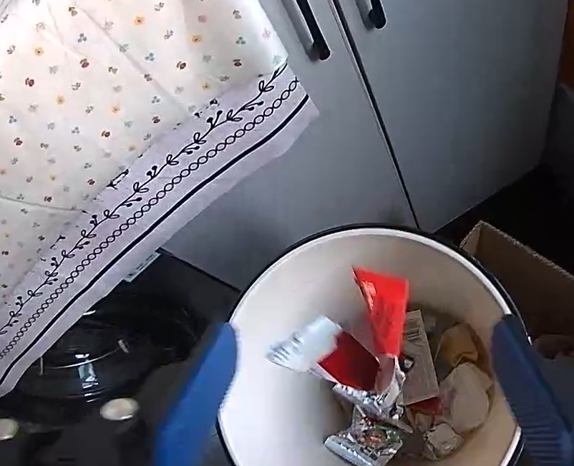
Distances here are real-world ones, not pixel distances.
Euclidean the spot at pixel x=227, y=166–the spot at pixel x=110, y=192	0.126 metres.
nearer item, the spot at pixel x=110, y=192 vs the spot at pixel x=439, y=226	The spot at pixel x=110, y=192.
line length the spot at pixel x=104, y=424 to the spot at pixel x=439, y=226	0.901 metres.
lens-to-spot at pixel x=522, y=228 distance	0.889 metres.
